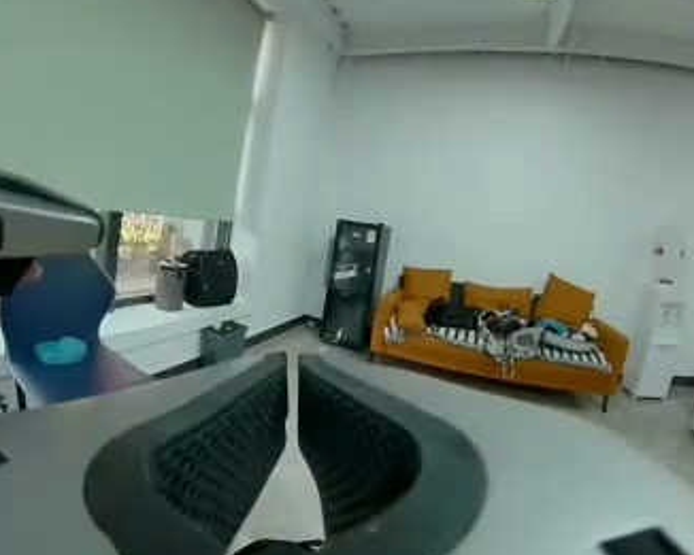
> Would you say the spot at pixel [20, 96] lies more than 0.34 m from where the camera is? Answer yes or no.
yes
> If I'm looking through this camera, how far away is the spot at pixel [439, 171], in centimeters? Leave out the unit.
314.5
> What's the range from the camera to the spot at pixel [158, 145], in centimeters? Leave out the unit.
164.5
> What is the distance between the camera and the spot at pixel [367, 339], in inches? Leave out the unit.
123.8
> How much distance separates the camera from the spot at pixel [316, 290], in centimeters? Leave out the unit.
369.3
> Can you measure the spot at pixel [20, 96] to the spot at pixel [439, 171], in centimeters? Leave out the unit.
335.7
